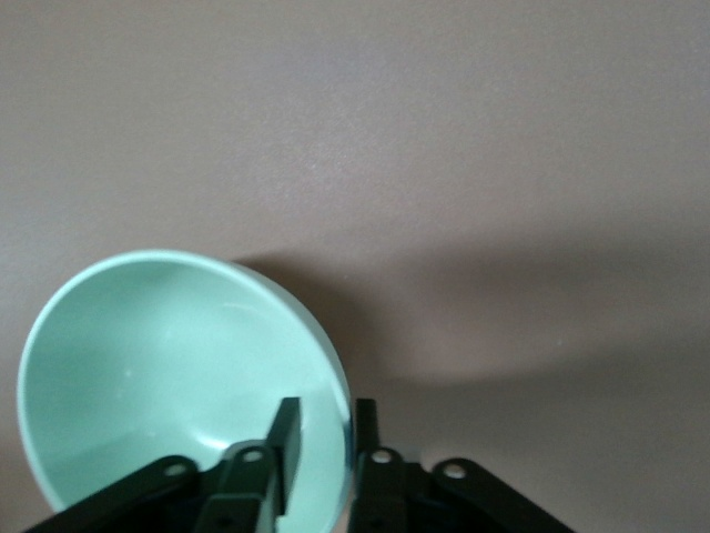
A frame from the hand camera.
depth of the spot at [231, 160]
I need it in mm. 201
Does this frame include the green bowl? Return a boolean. True
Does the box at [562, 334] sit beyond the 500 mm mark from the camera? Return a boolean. Not in view.
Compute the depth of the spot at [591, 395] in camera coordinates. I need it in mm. 177
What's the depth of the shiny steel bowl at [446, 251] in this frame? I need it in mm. No shiny steel bowl in this image.
